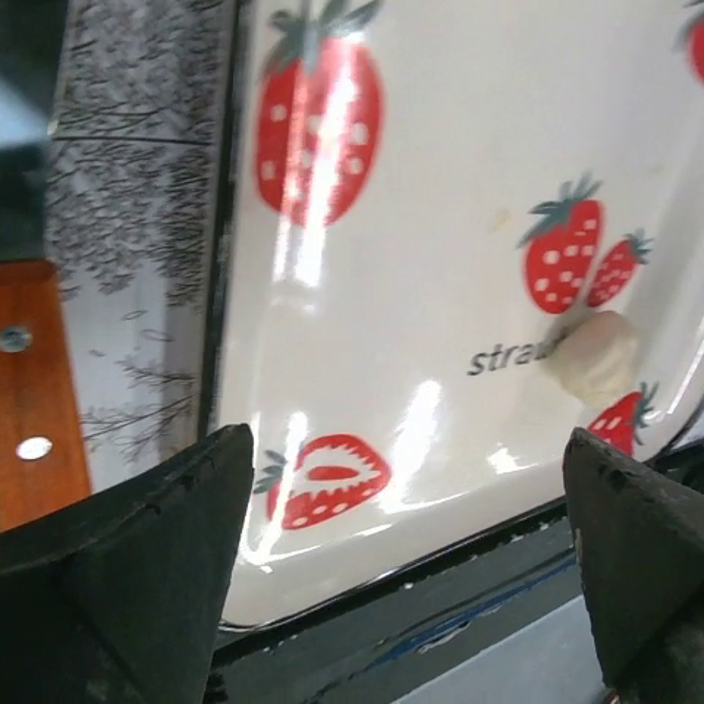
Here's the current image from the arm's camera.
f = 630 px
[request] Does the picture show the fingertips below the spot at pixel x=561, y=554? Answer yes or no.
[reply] No.
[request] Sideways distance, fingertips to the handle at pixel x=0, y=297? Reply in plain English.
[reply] For the fingers to line up with the handle at pixel x=0, y=297, the hand should shift 86mm left.
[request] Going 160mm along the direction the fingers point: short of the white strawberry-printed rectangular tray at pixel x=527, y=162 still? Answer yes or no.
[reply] No
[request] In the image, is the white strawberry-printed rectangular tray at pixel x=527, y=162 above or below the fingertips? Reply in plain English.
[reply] The white strawberry-printed rectangular tray at pixel x=527, y=162 appears above the fingertips in the image.
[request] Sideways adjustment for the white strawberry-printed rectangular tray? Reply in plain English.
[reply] To be in line with the white strawberry-printed rectangular tray, the fingertips should slide 43mm right.
